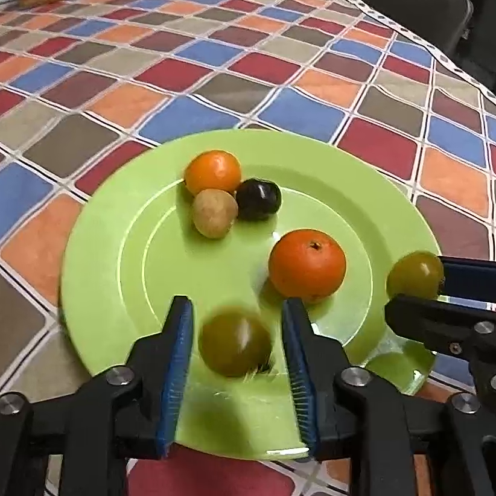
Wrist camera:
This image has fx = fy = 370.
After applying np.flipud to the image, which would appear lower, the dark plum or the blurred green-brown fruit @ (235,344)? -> the dark plum
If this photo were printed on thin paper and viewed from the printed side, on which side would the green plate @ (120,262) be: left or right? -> left
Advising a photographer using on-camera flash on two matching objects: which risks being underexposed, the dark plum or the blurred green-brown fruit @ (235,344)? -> the dark plum
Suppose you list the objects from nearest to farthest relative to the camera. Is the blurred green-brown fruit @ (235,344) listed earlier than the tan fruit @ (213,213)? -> yes
